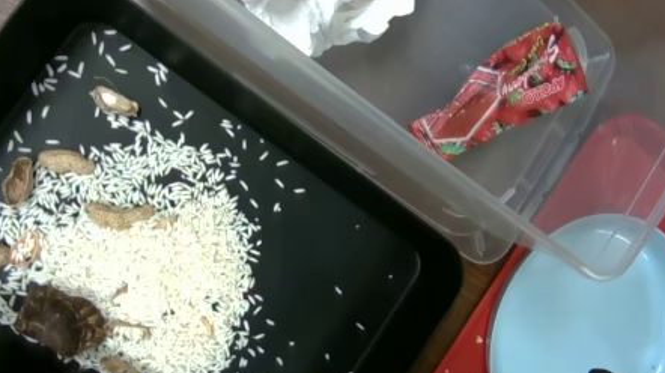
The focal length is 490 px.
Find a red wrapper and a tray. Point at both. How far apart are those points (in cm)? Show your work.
Red wrapper: at (528, 80), depth ≈ 31.9 cm
Tray: at (354, 268), depth ≈ 31.4 cm
Difference across the image ≈ 16.8 cm
Depth difference = 31.9 - 31.4 = 0.5 cm
Distance = √(difference across the image² + depth difference²) = √(16.8² + 0.5²) = 16.8 cm
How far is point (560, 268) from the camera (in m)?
0.353
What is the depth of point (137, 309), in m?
0.279
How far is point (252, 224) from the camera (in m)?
0.294
